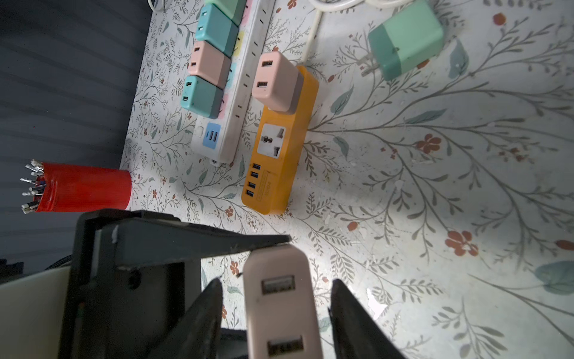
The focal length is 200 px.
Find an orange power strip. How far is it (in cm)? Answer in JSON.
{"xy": [279, 155], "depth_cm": 22.4}
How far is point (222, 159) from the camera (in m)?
0.291
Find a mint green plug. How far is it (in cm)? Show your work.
Pixel: (407, 51)
Endpoints: (391, 16), (419, 63)
Size in pixels = √((419 − 391)² + (63 − 16)²) = 55 px
True size ≈ 4.5 cm
Distance from the camera = focal length × true size ÷ size in pixels = 200 × 4.5 ÷ 55 = 16.4 cm
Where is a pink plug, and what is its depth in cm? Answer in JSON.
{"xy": [276, 82], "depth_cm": 18.1}
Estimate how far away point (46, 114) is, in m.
0.481
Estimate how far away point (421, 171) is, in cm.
17.3
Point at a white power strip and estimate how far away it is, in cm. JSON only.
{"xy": [245, 77], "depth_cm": 28.5}
